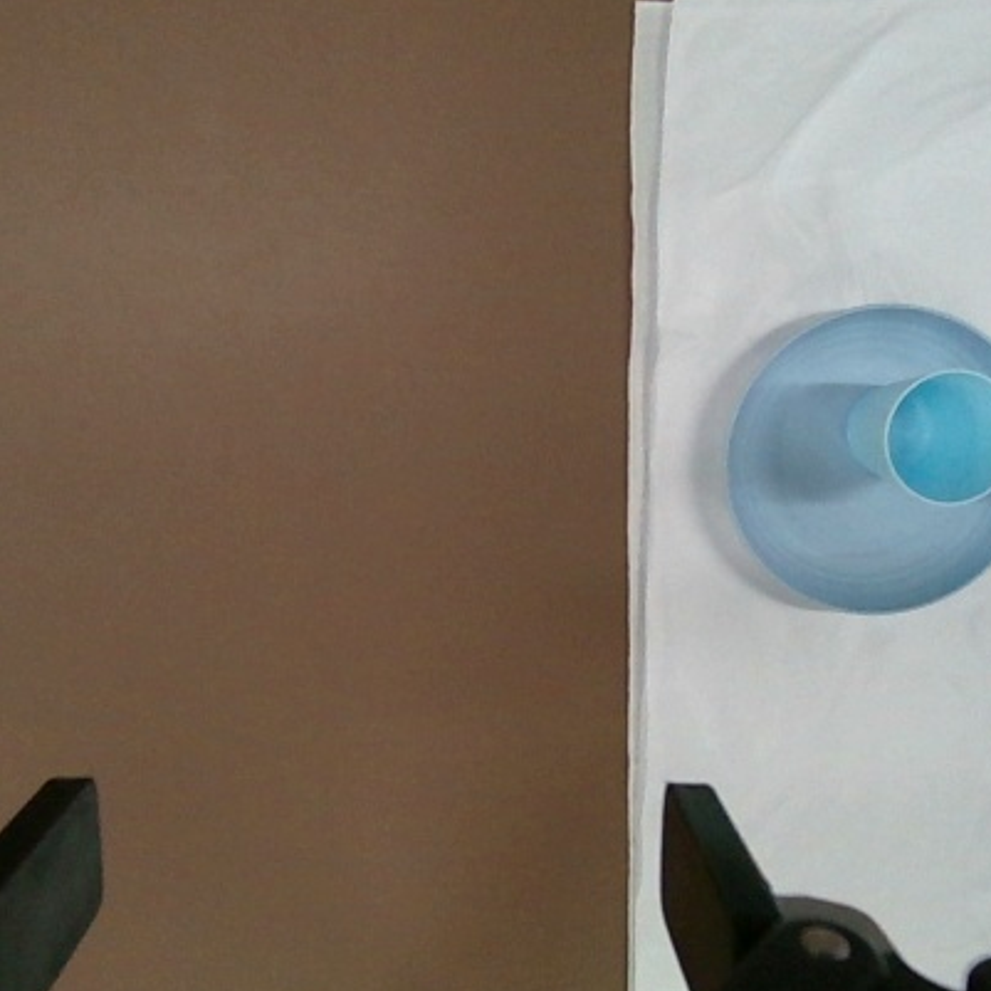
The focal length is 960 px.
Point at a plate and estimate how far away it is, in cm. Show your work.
Position in the image: (841, 535)
Opposite edges: (777, 354), (989, 565)
Size in pixels = √((989 - 777)² + (565 - 354)²) = 299 px
Real size ≈ 19.4 cm
Depth = focal length · real size / size in pixels = 960 · 19.4 / 299 = 62.3 cm
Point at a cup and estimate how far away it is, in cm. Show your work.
Position in the image: (940, 431)
Opposite edges: (934, 374), (934, 502)
Size in pixels = 502 - 374 = 128 px
Real size ≈ 7.8 cm
Depth = focal length · real size / size in pixels = 960 · 7.8 / 128 = 58.5 cm
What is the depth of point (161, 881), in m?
0.69
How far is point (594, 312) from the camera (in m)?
0.62
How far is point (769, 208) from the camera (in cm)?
60.8
